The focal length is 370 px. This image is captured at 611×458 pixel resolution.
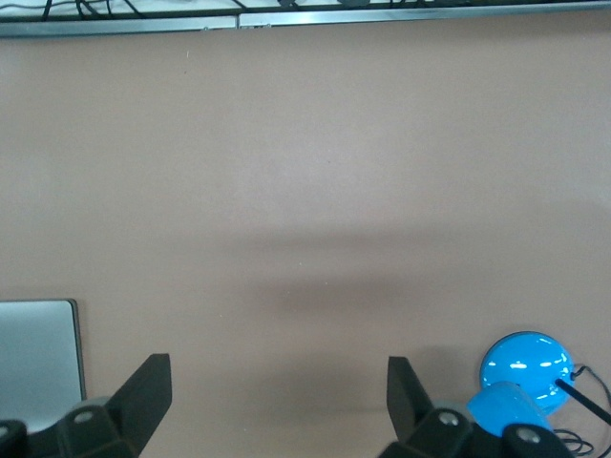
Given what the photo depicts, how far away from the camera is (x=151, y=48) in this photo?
1.742 ft

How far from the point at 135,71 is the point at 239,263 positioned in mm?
321

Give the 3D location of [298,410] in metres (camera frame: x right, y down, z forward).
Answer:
(-0.015, 0.285, 0.580)

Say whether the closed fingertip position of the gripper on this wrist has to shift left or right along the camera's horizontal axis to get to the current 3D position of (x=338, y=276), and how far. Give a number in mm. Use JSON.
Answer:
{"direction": "right", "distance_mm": 57}

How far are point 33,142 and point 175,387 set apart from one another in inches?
17.00

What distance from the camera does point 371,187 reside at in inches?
21.46

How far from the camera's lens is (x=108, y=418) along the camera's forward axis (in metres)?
0.10

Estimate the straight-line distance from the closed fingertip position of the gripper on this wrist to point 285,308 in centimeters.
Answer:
40.6

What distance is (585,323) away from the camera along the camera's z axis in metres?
0.56

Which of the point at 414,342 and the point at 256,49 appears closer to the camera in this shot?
the point at 256,49

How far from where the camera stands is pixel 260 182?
0.55m

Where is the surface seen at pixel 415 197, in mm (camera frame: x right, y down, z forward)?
(159, -48, 545)

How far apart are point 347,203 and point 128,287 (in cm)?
36.0

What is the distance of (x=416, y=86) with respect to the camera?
52.9cm

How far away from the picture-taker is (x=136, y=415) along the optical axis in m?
0.12

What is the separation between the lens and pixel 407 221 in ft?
1.80

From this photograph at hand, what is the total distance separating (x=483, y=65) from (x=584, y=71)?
144 mm

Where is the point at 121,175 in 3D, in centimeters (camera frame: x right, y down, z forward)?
(-27.9, -8.3, 55.0)

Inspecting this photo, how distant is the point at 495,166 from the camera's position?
539 millimetres

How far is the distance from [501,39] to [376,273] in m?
0.38

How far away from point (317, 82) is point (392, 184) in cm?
18.4

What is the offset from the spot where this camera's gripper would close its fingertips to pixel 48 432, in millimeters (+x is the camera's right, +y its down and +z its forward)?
(-63, -3, -60)

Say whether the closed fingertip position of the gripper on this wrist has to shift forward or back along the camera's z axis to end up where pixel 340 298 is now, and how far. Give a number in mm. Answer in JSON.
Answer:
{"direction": "forward", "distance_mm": 398}

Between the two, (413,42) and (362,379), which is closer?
(413,42)
